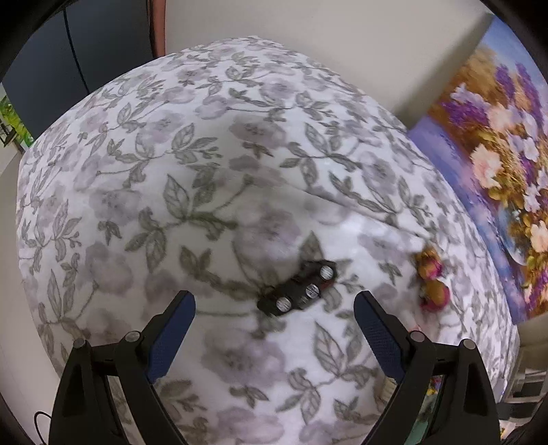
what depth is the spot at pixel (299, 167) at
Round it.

23 centimetres, roughly.

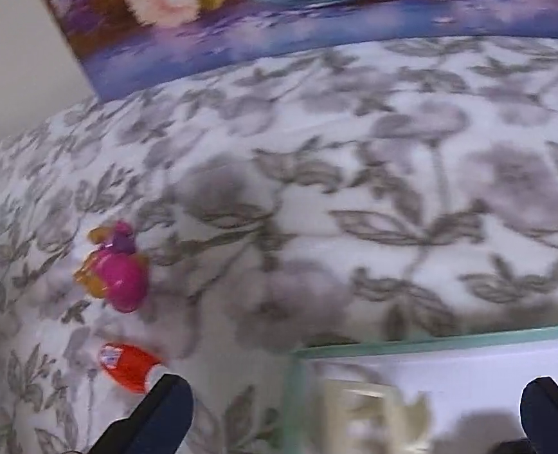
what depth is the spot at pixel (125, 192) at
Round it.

34 centimetres, roughly.

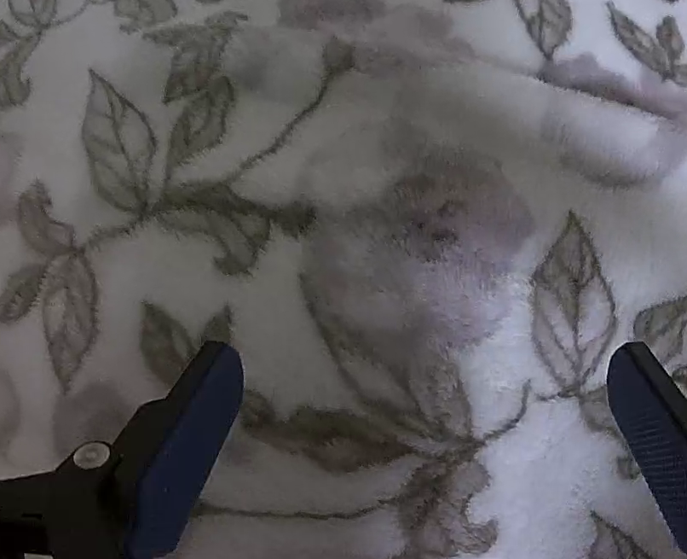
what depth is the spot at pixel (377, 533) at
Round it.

13 centimetres, roughly.

